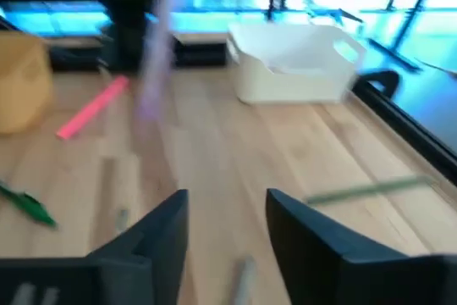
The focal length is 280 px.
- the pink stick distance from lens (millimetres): 387
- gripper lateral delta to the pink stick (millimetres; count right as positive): -171
